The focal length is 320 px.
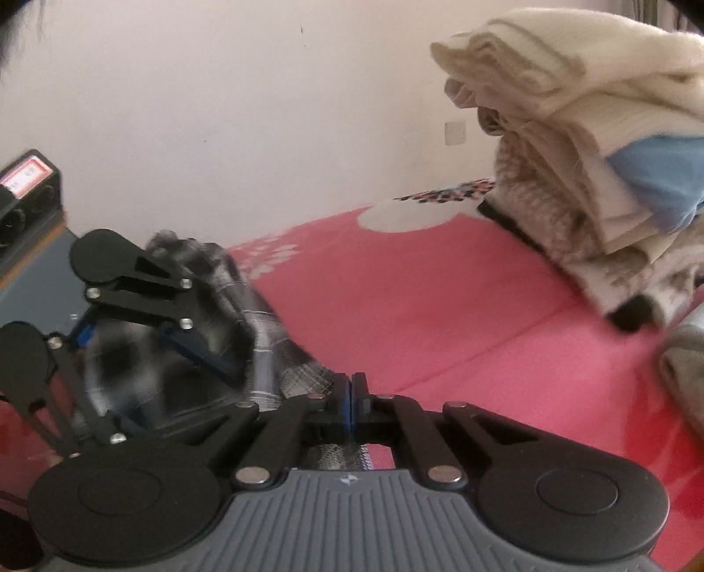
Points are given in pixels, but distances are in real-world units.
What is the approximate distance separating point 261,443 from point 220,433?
0.036 feet

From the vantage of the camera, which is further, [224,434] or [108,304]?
[108,304]

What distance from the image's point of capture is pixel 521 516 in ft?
0.136

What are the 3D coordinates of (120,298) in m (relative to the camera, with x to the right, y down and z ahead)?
(-0.134, -0.002, 0.158)

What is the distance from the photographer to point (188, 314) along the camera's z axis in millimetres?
188

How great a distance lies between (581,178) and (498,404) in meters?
0.138

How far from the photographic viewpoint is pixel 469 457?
0.219 ft

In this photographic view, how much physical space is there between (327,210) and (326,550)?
3.605 ft

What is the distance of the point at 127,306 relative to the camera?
158 millimetres

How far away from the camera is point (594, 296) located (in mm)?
169

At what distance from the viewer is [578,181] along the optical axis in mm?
150

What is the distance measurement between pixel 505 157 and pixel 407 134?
2.942 ft

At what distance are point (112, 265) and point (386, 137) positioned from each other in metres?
0.999

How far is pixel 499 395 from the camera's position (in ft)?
0.464

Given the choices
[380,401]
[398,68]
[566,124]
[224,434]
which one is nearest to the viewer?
[224,434]

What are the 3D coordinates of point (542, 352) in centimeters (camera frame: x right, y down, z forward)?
(10.4, 2.7, 15.2)

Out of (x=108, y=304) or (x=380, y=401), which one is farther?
(x=108, y=304)

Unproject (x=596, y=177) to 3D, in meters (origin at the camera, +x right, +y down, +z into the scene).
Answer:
(0.139, -0.070, 0.134)

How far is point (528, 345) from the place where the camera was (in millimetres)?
158

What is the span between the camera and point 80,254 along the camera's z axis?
151 millimetres

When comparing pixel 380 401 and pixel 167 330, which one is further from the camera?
pixel 167 330

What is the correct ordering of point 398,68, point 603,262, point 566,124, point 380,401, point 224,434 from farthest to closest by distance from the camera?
1. point 398,68
2. point 603,262
3. point 566,124
4. point 380,401
5. point 224,434
